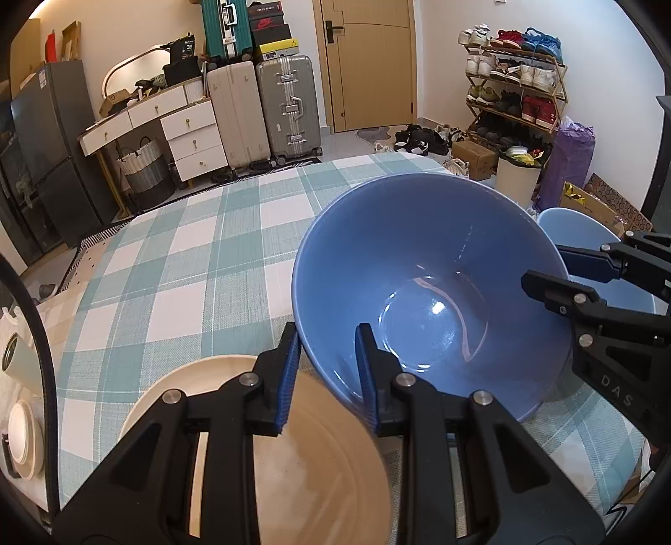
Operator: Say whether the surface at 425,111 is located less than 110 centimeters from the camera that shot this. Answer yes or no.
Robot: no
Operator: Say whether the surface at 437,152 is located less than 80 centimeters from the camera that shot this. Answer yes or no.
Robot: no
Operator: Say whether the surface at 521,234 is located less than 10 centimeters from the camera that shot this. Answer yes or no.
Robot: no
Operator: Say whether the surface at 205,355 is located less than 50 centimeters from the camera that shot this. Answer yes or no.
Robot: yes
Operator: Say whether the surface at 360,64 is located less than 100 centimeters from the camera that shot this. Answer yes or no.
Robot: no
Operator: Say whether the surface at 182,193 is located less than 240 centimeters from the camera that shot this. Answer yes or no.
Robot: yes
